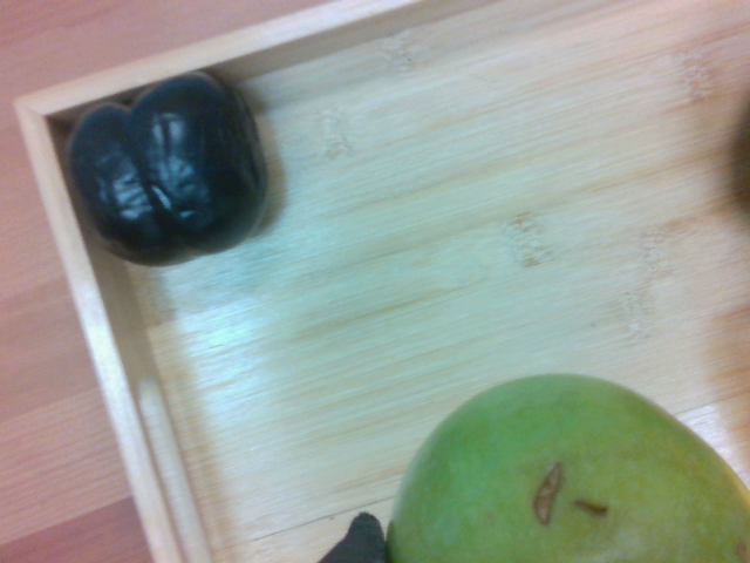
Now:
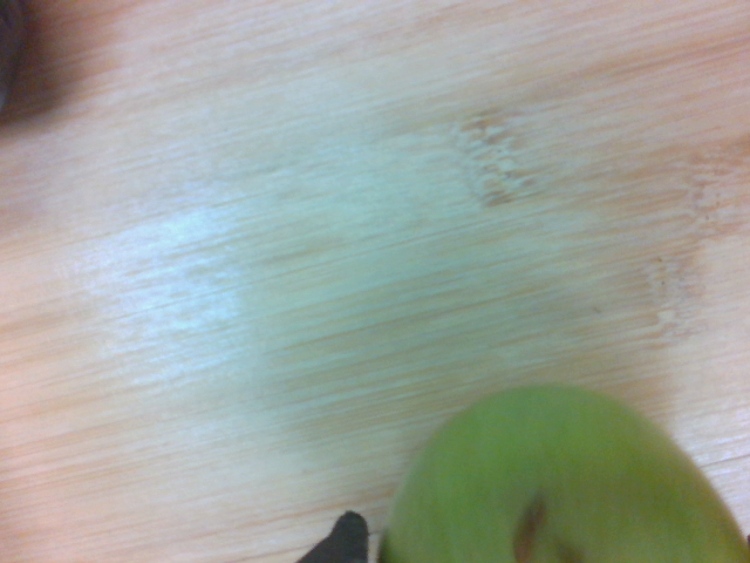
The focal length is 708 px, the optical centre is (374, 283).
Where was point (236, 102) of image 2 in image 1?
[376, 215]
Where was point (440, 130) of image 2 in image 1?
[495, 226]
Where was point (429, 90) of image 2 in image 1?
[488, 204]
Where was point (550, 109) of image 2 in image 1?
[557, 211]
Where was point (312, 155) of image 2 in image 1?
[421, 243]
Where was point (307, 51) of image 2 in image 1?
[417, 184]
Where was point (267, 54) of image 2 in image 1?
[394, 187]
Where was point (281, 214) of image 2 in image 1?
[404, 278]
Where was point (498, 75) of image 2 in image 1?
[527, 194]
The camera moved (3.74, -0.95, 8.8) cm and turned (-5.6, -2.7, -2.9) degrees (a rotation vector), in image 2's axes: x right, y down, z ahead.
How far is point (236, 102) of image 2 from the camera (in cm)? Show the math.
Same point in image 1: (376, 215)
Lens distortion: small
Corrected for the turn = (376, 215) rotated by (5.6, 2.7, 2.9) degrees = (415, 145)
Disparity in x = 415 - 236 = 179 px
Pixels from centre = 415 - 374 = 41 px
Depth = (focal length * move right - pixels from centre * move ahead) / disparity = (708 * 3.74 - 41 * 8.8) / 179 = (2647.92 - 360.8) / 179 = 2287.12 / 179 = 12.8 cm
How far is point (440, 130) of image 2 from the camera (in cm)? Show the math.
Same point in image 1: (495, 226)
Lens distortion: small
Corrected for the turn = (495, 226) rotated by (5.6, 2.7, 2.9) degrees = (536, 162)
Disparity in x = 536 - 440 = 96 px
Pixels from centre = 536 - 374 = 162 px
Depth = (focal length * move right - pixels from centre * move ahead) / disparity = (708 * 3.74 - 162 * 8.8) / 96 = (2647.92 - 1425.6) / 96 = 1222.32 / 96 = 12.7 cm
